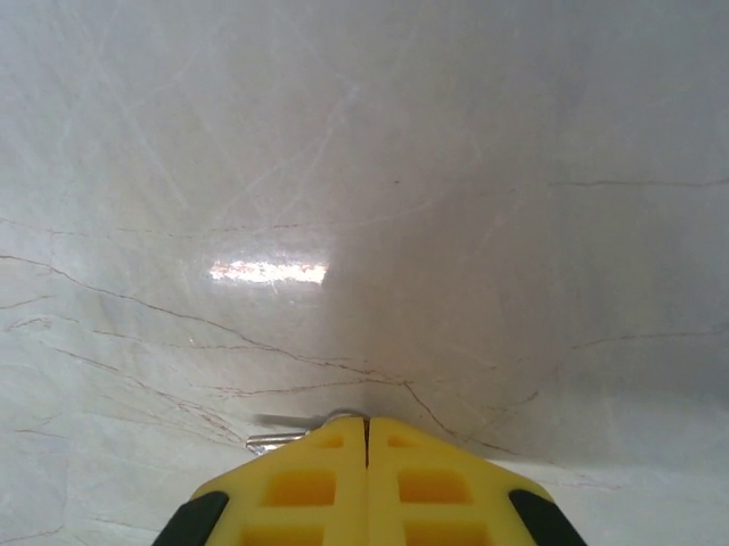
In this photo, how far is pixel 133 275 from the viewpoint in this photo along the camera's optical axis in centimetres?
8.9

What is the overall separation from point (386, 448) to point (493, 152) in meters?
0.051

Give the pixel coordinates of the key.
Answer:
[271, 441]

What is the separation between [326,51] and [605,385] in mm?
71

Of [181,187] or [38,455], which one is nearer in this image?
[181,187]

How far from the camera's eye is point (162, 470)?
120 mm

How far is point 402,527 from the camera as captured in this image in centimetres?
5.6

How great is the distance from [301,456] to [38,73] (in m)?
0.077

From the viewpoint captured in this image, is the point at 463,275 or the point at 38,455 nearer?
the point at 463,275

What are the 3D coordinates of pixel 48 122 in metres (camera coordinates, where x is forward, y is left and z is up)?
(0.077, 0.054, 0.026)

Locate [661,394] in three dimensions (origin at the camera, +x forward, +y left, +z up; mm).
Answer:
(76, -52, -20)

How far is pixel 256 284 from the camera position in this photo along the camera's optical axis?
0.274 feet

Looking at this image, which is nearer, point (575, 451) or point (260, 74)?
point (260, 74)

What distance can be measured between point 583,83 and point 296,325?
0.061 meters

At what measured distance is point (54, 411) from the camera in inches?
4.66

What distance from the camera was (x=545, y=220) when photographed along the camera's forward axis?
66 millimetres

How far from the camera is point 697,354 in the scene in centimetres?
7.1

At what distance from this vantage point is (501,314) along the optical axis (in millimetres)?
75
